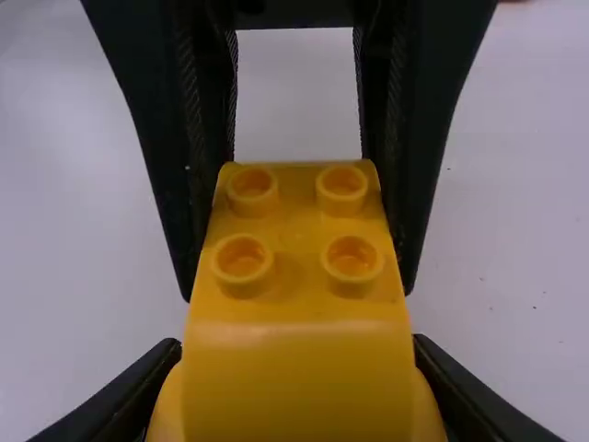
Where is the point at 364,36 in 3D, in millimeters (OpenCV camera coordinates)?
(18, -49, 93)

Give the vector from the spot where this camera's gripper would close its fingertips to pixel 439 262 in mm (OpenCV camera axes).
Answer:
(52, -21, 36)

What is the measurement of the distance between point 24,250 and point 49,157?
0.059m

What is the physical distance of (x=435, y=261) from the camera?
0.430ft

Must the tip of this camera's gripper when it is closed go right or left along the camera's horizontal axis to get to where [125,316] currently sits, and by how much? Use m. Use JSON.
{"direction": "left", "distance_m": 0.056}

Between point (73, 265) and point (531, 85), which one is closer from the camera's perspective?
point (73, 265)

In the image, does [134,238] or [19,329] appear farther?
[134,238]

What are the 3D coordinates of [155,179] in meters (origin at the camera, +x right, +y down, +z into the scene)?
(-0.023, -0.008, 0.060)

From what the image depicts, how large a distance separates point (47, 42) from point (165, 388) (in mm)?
295

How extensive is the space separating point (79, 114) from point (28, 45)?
4.61 inches

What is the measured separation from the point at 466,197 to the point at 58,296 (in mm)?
161

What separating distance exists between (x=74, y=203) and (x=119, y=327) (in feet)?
0.220

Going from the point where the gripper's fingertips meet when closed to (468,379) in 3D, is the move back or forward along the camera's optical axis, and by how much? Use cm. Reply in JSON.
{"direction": "back", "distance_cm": 2.8}

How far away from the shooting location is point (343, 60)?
0.242m

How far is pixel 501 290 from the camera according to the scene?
4.84 inches

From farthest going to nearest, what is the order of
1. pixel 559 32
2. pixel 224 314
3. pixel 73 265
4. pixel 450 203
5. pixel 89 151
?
1. pixel 559 32
2. pixel 89 151
3. pixel 450 203
4. pixel 73 265
5. pixel 224 314

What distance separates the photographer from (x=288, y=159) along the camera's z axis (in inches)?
6.73

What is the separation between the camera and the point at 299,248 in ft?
0.204

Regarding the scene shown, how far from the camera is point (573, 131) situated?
18.7cm

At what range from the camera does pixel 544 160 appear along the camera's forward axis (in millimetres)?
170

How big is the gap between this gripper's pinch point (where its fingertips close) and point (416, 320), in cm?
4.4

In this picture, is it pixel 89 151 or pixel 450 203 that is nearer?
pixel 450 203

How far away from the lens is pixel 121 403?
2.41 inches

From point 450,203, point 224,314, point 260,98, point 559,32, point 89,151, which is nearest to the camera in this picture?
point 224,314

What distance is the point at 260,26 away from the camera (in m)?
0.107

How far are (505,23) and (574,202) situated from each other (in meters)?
0.211

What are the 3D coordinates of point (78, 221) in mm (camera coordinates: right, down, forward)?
(-88, -2, 145)
